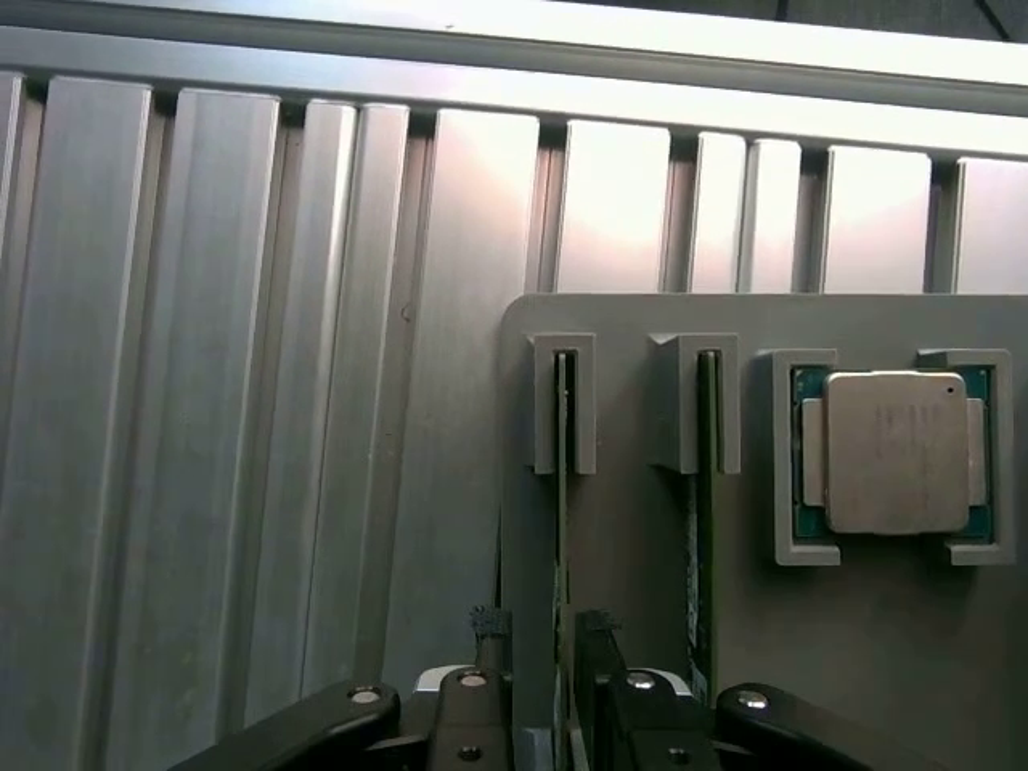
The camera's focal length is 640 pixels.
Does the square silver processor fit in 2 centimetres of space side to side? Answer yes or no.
no
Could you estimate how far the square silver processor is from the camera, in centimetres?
Looks like 16.6 centimetres.
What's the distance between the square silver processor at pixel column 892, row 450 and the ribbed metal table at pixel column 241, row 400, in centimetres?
Approximately 18.1 centimetres.
